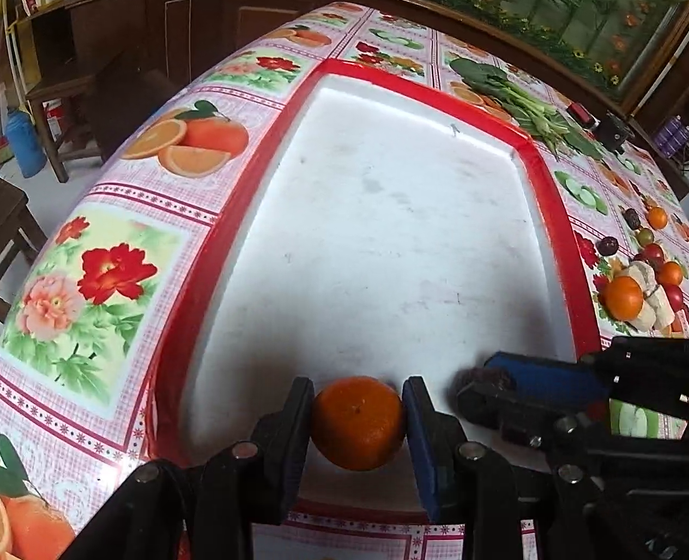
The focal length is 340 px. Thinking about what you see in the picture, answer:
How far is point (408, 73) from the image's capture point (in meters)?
0.330

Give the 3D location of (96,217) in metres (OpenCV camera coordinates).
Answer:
(-0.133, -0.035, 0.142)

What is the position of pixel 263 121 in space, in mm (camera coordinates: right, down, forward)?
(-58, -113, 214)

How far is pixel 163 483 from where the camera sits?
0.060m

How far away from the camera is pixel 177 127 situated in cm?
18.9

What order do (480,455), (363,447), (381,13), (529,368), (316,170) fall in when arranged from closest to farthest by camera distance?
(480,455)
(363,447)
(529,368)
(316,170)
(381,13)

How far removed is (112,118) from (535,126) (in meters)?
0.899

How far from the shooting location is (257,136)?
0.204 meters

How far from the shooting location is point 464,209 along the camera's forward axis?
21.4 centimetres

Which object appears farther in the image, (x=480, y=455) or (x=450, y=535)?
(x=450, y=535)

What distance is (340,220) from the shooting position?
18.2 centimetres

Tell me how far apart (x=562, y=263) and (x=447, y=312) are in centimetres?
10.2

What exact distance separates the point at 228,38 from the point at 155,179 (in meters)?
1.270

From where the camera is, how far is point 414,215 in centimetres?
19.8

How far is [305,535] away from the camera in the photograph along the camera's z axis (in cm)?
10.0

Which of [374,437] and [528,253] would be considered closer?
[374,437]

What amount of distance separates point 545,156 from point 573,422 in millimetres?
331

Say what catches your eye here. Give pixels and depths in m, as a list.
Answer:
- red-rimmed tray (551, 185): 0.222 m
